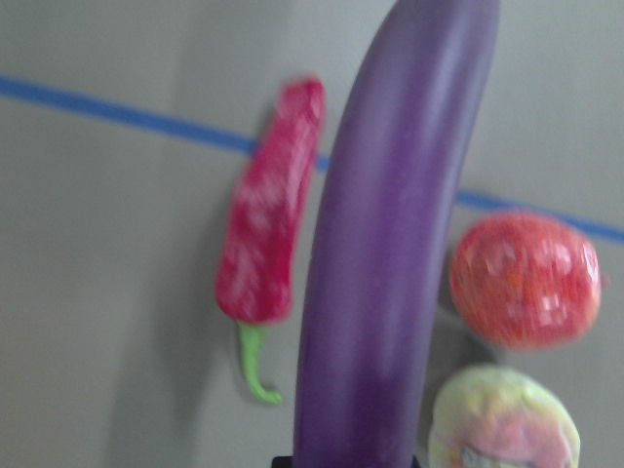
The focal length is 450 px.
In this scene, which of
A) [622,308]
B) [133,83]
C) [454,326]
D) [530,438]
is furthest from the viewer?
[622,308]

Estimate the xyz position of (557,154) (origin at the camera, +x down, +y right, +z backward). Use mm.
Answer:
(-56, 169, -311)

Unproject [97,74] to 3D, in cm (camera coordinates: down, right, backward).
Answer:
(-8.8, -11.6, -24.5)

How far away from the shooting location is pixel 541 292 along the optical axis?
0.757 ft

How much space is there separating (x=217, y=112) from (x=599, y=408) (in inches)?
12.50

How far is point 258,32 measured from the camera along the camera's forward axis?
26.6 centimetres

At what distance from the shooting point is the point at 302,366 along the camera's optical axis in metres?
0.091

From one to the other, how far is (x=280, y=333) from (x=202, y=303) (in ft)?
0.156

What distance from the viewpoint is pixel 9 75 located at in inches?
9.25

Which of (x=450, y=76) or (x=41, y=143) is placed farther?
(x=41, y=143)

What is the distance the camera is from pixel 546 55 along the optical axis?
31.3 centimetres

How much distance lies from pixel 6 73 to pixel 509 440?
0.319 metres

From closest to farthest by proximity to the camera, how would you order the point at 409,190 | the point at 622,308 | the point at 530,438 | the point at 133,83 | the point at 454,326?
the point at 409,190 < the point at 530,438 < the point at 133,83 < the point at 454,326 < the point at 622,308

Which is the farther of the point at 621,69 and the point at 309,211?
the point at 621,69

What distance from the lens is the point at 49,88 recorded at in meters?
0.239

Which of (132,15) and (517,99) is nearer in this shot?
(132,15)

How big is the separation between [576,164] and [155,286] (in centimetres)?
28.8

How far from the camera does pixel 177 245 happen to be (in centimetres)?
25.0

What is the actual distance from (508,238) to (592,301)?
57 mm

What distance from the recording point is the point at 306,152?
0.249 meters

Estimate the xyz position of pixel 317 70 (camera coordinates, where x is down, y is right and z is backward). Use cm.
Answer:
(-10.0, 0.3, -27.3)

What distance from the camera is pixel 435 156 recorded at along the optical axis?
0.082 metres

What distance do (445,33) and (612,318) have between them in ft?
1.015
